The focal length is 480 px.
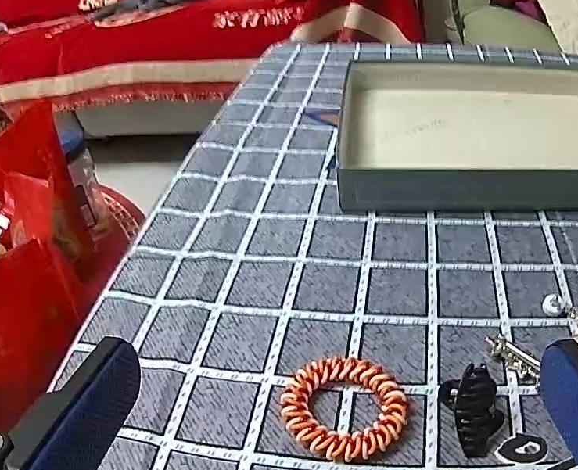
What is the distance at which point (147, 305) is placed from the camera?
277 millimetres

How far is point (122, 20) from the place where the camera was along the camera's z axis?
4.174 ft

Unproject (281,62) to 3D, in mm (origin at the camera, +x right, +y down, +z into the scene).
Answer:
(-12, -210, 563)

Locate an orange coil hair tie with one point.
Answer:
(345, 408)

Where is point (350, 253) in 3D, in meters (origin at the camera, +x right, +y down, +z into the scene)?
(0.037, 0.012, 0.293)

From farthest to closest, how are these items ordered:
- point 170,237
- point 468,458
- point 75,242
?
point 75,242 > point 170,237 > point 468,458

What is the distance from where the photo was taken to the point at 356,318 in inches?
9.94

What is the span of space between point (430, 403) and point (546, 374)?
0.114 m

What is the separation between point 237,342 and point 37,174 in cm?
40.8

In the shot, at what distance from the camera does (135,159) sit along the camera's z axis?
1518 millimetres

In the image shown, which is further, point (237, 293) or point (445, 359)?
point (237, 293)

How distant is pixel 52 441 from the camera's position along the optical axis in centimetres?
7.2

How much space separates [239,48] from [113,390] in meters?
1.145

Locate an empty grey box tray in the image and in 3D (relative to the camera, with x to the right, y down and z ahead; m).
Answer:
(521, 189), at (0.152, -0.029, 0.290)

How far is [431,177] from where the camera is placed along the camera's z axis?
29.5 centimetres

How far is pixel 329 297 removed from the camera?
26.7cm

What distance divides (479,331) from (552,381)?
0.464 feet

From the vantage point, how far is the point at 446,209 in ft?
1.017

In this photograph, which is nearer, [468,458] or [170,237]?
[468,458]
